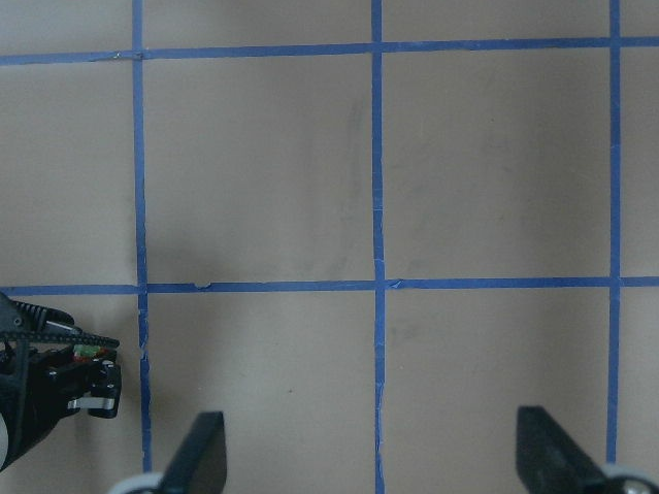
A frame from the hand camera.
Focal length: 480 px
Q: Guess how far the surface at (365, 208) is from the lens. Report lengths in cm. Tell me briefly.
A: The range from the camera to the surface at (365, 208) is 48.5 cm.
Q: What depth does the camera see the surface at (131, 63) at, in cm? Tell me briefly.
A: Looking through the camera, the surface at (131, 63) is about 48.6 cm away.
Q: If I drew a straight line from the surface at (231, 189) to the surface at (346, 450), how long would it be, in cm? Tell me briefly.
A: Straight-line distance, the surface at (231, 189) to the surface at (346, 450): 29.4 cm.
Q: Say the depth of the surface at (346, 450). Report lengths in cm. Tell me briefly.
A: In camera coordinates, the surface at (346, 450) has a depth of 49.5 cm.
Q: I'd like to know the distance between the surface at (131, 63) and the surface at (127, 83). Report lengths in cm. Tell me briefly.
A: Taking depth into account, the surface at (131, 63) and the surface at (127, 83) are 2.0 cm apart.
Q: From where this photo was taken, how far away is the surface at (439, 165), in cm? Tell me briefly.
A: In camera coordinates, the surface at (439, 165) has a depth of 48.1 cm.
